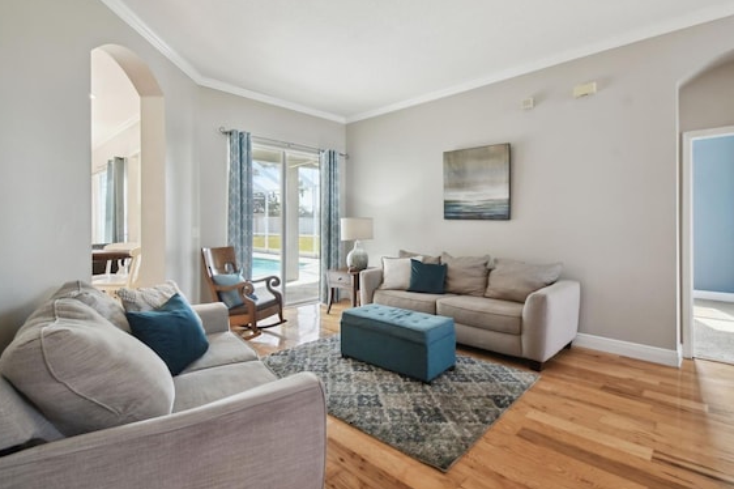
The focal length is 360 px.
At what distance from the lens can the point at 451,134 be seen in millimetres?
4467

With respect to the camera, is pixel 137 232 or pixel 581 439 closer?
pixel 581 439

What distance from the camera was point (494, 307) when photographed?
3217 mm

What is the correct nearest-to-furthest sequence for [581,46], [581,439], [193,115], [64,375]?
[64,375], [581,439], [581,46], [193,115]

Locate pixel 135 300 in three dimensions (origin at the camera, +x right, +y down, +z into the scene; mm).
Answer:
(-1287, 305, 2060)

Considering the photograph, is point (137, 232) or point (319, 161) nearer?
point (319, 161)

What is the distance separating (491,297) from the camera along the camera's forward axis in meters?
3.56

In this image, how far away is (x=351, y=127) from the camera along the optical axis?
226 inches

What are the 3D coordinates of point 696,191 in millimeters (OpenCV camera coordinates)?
(4997, -805, 5247)

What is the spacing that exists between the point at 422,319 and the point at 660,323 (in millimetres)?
2098

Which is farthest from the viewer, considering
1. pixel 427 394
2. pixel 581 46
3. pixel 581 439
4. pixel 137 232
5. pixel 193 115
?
pixel 137 232

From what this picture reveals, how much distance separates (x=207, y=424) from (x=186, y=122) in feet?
11.9

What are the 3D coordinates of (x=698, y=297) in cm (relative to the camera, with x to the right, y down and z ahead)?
(505, 80, 534)

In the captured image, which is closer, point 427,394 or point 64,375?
point 64,375

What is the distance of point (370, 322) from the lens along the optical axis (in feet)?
9.93

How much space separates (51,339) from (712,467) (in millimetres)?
2856

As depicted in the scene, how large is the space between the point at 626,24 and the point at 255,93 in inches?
159

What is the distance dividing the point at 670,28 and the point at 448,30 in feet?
6.08

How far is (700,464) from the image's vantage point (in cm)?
181

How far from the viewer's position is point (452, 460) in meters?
1.87

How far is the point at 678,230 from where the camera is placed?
3030 mm

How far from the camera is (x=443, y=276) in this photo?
3.93 m

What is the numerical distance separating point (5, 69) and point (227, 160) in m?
2.71
